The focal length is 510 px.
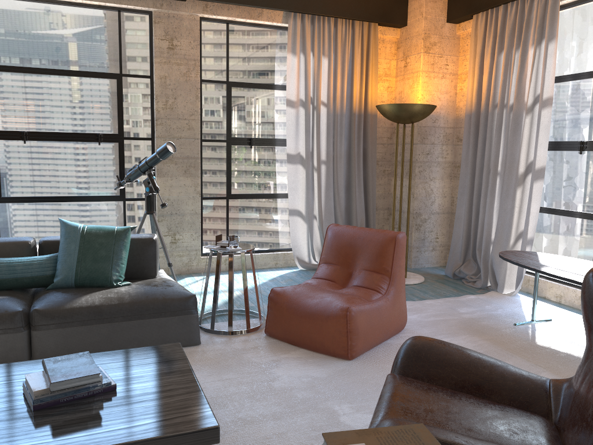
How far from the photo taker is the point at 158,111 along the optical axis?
17.2ft

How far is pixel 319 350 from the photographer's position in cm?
341

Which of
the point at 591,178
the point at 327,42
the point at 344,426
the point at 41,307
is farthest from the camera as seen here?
the point at 327,42

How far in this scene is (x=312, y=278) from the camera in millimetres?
4033

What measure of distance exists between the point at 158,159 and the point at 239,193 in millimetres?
1329

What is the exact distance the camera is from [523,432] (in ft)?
5.70

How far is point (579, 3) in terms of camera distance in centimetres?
451

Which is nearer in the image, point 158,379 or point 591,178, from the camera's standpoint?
point 158,379

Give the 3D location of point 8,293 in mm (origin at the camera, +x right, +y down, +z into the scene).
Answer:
(-1879, 464, 3357)

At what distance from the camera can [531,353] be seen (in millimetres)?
3475

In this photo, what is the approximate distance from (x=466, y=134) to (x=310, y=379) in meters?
3.63

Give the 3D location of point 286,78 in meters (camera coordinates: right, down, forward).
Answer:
(-0.10, -1.57, 5.59)

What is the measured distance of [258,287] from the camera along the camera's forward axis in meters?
5.09

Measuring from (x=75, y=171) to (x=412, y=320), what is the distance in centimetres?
352

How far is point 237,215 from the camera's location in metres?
5.78

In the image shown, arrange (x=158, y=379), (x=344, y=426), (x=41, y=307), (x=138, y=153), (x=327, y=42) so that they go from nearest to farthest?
(x=158, y=379), (x=344, y=426), (x=41, y=307), (x=138, y=153), (x=327, y=42)

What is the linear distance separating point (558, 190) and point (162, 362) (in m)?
3.99

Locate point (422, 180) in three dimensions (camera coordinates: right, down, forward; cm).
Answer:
(146, -49, 594)

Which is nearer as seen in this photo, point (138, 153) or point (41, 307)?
point (41, 307)

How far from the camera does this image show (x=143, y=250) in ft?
12.6

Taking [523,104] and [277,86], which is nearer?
[523,104]

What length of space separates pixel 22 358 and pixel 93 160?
8.25ft

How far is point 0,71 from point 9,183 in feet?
3.39
